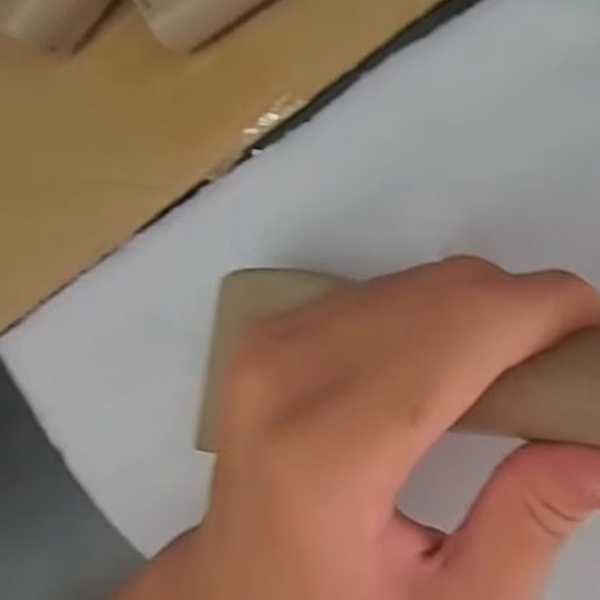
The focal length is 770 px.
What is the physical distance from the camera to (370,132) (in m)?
0.279

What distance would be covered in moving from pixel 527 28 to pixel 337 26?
0.069m

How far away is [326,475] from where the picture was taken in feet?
0.470

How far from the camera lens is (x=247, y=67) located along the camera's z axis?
11.34 inches

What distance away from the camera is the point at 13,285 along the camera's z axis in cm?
31.7

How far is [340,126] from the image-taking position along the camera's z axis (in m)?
0.282

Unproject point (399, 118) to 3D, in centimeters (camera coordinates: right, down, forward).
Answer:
(3.7, -6.7, 27.5)

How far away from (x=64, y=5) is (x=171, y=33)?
38 mm

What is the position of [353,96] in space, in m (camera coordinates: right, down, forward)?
(0.020, -0.076, 0.279)

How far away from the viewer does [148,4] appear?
0.890ft

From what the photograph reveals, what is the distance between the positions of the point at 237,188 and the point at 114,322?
68 millimetres

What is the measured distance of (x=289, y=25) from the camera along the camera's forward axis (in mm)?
282

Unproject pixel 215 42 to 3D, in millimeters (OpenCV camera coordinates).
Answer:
(-31, -97, 288)

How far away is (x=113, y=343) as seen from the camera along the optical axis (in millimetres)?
301

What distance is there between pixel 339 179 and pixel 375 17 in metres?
0.061

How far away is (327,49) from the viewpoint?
280 millimetres
